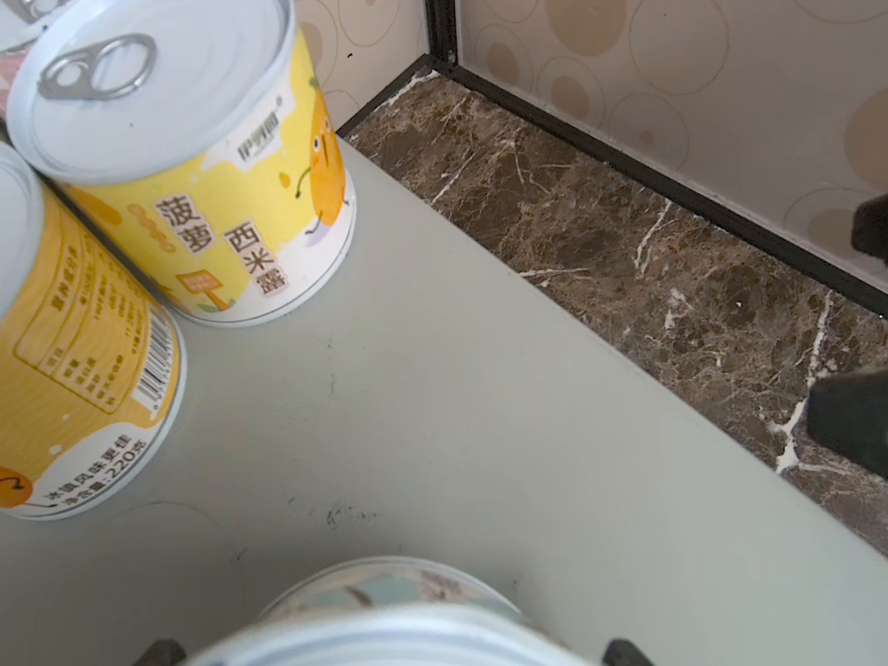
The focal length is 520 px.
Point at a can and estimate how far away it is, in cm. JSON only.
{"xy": [166, 103], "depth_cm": 12.3}
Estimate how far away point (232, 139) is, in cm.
11.6
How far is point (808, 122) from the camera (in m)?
0.492
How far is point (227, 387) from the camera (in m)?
0.159
